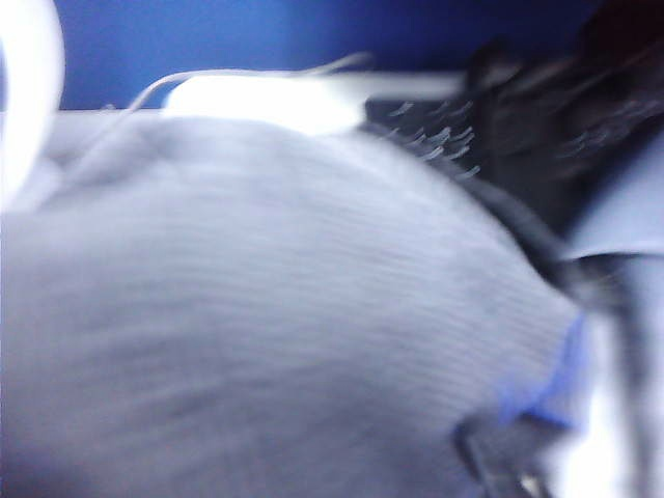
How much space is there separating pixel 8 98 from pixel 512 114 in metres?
0.298

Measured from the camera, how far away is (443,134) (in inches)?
14.05

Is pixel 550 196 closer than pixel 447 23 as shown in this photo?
Yes

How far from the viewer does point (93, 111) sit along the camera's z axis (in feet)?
1.423

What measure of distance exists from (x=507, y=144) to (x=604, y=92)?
7.2 cm

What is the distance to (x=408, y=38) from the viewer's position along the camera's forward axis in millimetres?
422

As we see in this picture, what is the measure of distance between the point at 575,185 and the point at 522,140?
0.153 feet

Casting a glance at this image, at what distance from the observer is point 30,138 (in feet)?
0.848

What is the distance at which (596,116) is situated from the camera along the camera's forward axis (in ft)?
1.042

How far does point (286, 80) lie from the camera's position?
0.419 metres

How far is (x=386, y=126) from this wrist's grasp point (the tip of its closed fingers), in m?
0.313

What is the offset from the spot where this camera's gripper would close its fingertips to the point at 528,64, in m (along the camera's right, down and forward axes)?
(0.143, -0.170, 0.243)

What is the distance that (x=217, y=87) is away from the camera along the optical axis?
418 millimetres

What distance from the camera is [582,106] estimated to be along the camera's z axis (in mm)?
323

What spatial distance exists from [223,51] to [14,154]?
8.51 inches

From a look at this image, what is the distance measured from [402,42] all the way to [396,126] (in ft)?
0.344

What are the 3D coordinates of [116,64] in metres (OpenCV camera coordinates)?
(-0.191, -0.159, 0.404)

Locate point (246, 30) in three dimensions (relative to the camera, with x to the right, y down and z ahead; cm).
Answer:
(-8.0, -18.7, 40.2)

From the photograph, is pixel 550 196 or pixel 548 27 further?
pixel 548 27

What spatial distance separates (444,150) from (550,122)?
0.238 ft

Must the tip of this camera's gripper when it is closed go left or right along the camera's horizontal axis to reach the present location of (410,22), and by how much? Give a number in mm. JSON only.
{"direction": "right", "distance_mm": 69}

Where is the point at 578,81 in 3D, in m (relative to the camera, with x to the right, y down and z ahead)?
(0.165, -0.117, 0.329)

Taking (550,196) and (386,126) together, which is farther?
(386,126)

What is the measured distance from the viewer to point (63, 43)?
38.2 cm
